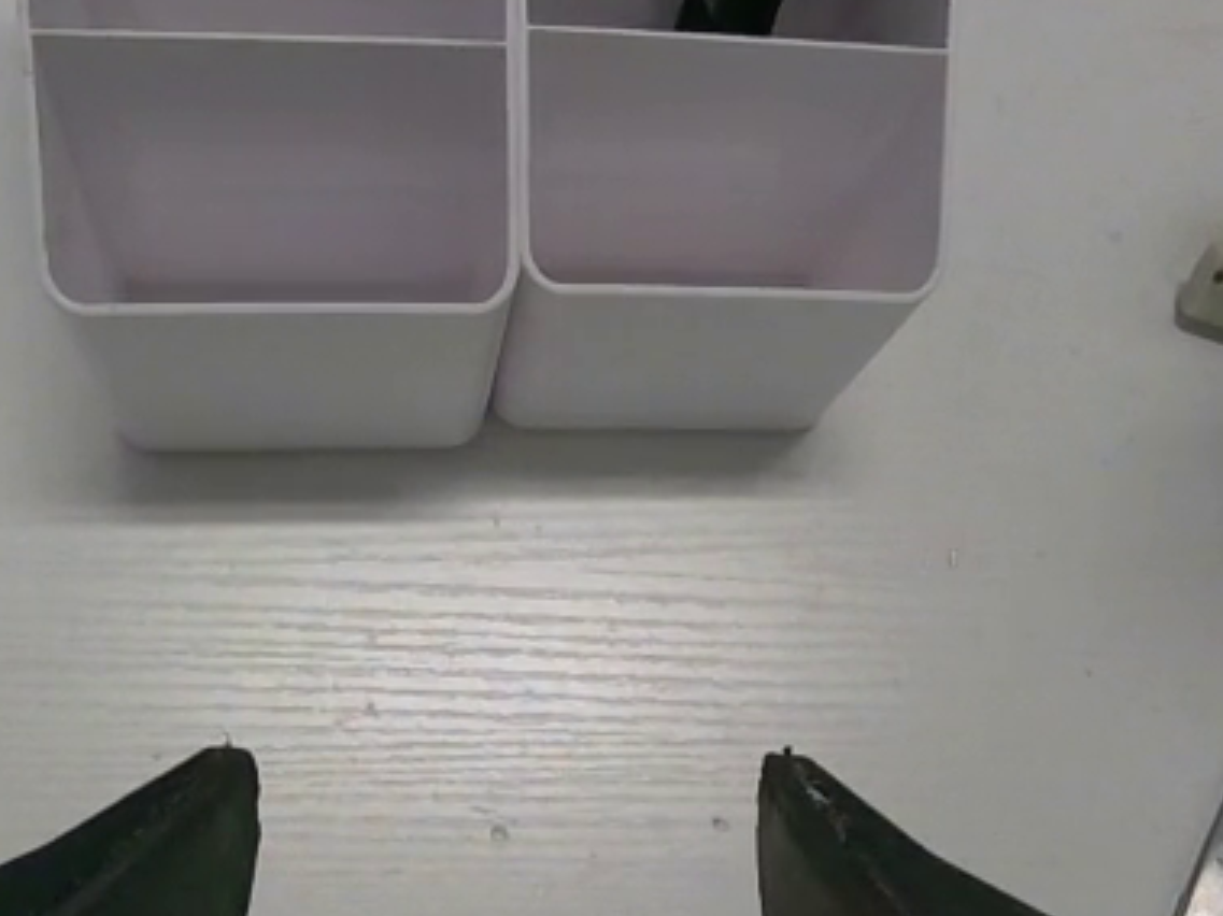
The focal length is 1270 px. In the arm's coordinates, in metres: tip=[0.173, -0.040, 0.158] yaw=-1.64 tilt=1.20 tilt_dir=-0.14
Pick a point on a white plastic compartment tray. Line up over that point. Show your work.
White plastic compartment tray: at (201, 95)
Where the gripper would land: (409, 908)
Gap right in the picture: about -0.055 m
Gap up in the picture: about 0.153 m
Picture right, in the arm's axes = (cos(yaw), sin(yaw)) = (cos(-1.64), sin(-1.64)) = (-0.069, -0.998)
Picture up, in the arm's axes = (-sin(yaw), cos(yaw)) = (0.998, -0.069)
Move = gap right * picture right + gap up * picture up = -0.055 * (-0.069, -0.998) + 0.153 * (0.998, -0.069) = (0.156, 0.044) m
New position = tip + move = (0.173, -0.040) + (0.156, 0.044) = (0.329, 0.004) m
Length of the move = sqrt(0.156^2 + 0.044^2) = 0.162 m
Lined up to begin with (within 0.02 m)? 0.162 >= 0.02, so no
